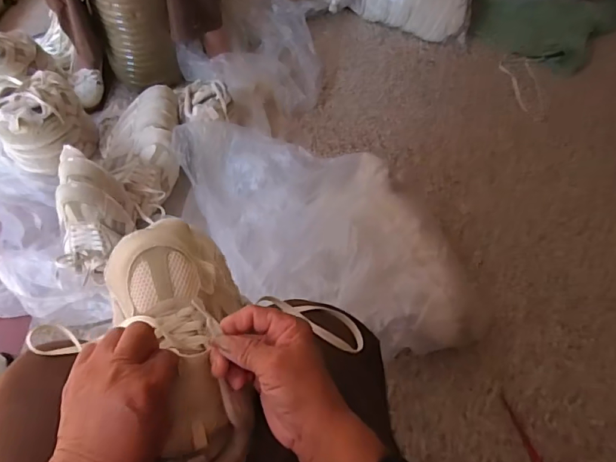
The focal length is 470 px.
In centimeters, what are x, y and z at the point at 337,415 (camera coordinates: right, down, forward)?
(2.0, 12.8, 33.5)

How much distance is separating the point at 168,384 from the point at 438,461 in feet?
2.010

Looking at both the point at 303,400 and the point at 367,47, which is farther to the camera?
the point at 367,47

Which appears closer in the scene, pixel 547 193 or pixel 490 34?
pixel 547 193

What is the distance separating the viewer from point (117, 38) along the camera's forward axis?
102.9cm

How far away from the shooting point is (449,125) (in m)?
1.206

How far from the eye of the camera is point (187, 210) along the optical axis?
0.992 metres

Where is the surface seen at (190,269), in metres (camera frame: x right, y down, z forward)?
(-0.107, 0.034, 0.421)

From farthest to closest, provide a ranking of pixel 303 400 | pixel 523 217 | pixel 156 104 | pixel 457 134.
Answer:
1. pixel 457 134
2. pixel 523 217
3. pixel 156 104
4. pixel 303 400

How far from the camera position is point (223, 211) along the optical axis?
92.4 centimetres

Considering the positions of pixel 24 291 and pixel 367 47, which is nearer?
pixel 24 291

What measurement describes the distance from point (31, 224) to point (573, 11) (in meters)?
1.544

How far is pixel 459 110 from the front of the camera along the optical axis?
48.86 inches

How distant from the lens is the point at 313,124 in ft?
3.832

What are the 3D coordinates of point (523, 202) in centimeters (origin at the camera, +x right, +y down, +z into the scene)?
(48.5, -6.6, 109.6)

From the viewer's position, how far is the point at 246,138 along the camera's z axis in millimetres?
935

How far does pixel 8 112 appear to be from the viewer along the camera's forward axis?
0.774 metres

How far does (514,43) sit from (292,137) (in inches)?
30.15

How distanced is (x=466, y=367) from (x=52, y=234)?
2.799 ft

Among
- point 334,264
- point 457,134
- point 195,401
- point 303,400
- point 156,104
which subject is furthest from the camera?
point 457,134

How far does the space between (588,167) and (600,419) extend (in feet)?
1.917

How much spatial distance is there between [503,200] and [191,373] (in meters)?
0.903

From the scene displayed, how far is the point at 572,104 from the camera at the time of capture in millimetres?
1290
